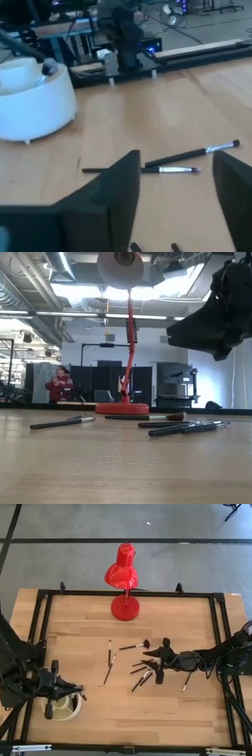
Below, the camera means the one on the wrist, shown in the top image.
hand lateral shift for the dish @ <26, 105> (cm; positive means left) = 20
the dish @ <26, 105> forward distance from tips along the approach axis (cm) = 23
